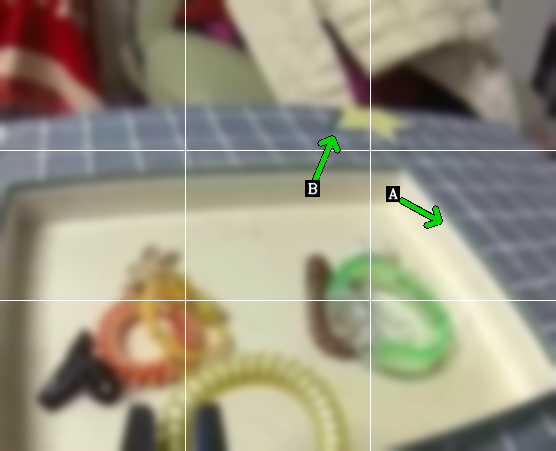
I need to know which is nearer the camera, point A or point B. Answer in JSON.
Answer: {"result": "point A"}
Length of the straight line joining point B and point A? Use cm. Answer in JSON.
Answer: {"result_cm": 16.7}
